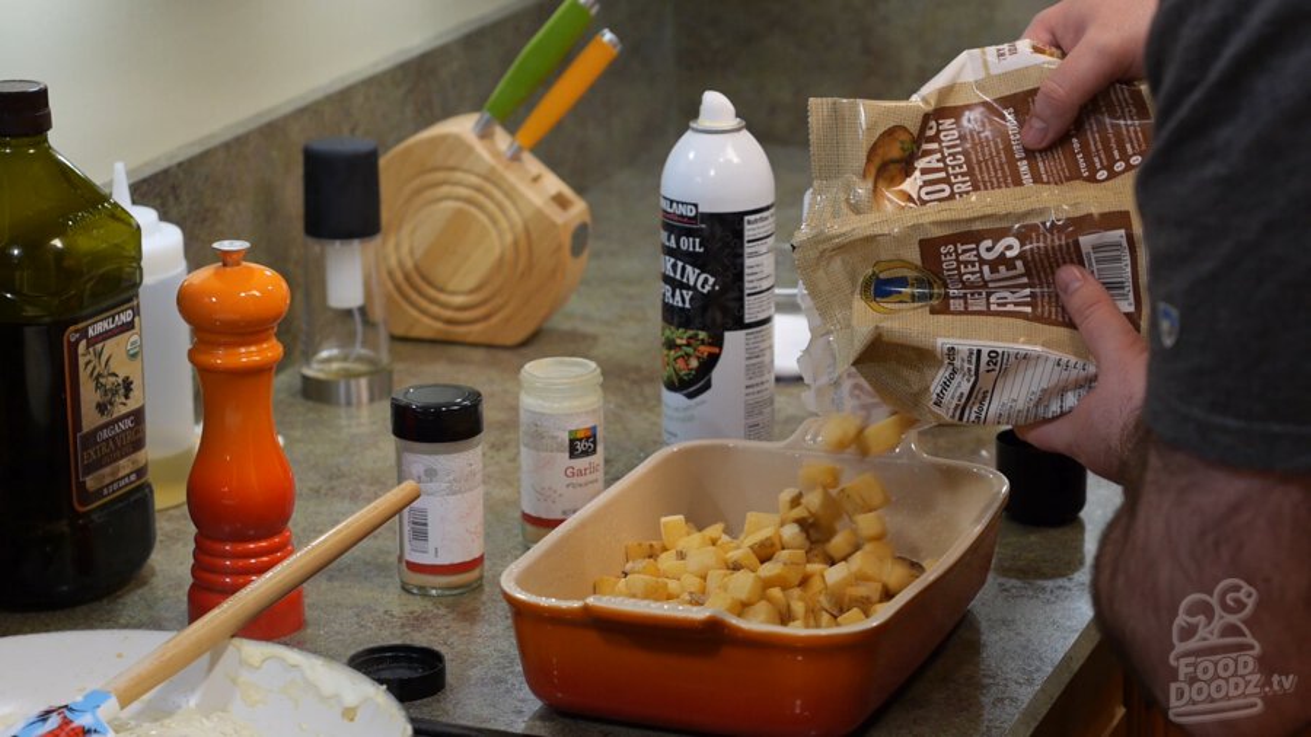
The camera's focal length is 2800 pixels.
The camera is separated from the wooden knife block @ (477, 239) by 1949 millimetres.
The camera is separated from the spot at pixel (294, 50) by 1950 millimetres.
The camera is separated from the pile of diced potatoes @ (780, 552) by 1470 millimetres.
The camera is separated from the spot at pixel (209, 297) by 1422 millimetres.
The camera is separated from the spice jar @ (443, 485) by 1494 millimetres.
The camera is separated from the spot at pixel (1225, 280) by 1131 millimetres.
